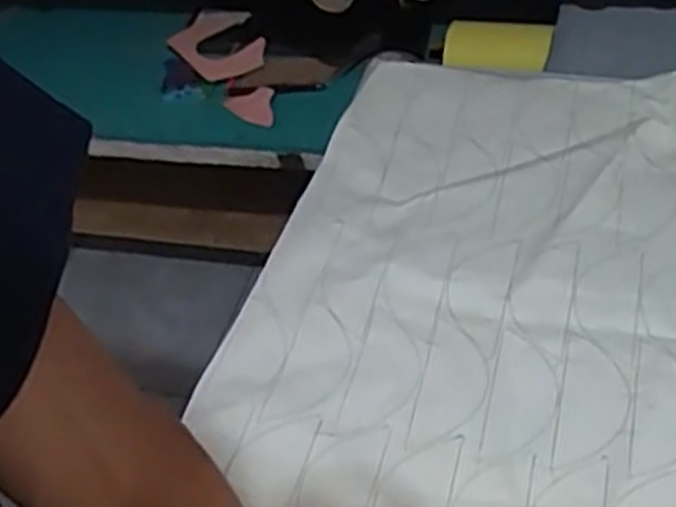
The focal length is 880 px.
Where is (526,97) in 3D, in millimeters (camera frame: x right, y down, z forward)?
(199, -165, 901)

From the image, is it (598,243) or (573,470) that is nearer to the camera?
(573,470)

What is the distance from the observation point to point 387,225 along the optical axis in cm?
82.6

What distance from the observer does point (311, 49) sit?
1.303m

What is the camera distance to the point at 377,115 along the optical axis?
2.994ft

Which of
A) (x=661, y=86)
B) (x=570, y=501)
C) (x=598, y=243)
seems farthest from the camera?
(x=661, y=86)

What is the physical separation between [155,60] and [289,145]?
29.3 cm

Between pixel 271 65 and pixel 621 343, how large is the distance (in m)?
0.704

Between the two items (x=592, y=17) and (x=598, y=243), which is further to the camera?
(x=592, y=17)

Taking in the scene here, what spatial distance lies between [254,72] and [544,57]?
405 mm

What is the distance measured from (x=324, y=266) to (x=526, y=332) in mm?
194

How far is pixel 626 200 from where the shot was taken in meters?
0.801

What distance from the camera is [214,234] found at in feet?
5.444

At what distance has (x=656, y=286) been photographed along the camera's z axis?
740mm

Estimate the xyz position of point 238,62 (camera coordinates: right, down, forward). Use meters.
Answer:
(-0.140, -0.273, 1.248)

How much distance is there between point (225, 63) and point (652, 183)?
0.670 metres

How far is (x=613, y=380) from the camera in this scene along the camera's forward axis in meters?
0.693

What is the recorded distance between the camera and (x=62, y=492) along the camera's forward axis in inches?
14.16

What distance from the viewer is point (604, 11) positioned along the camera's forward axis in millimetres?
1083

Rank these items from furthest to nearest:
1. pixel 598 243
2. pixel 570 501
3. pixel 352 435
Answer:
pixel 598 243
pixel 352 435
pixel 570 501

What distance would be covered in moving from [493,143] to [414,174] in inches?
3.43

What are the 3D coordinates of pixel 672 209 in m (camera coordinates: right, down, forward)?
(0.312, -0.040, 0.790)

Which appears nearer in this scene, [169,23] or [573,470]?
[573,470]
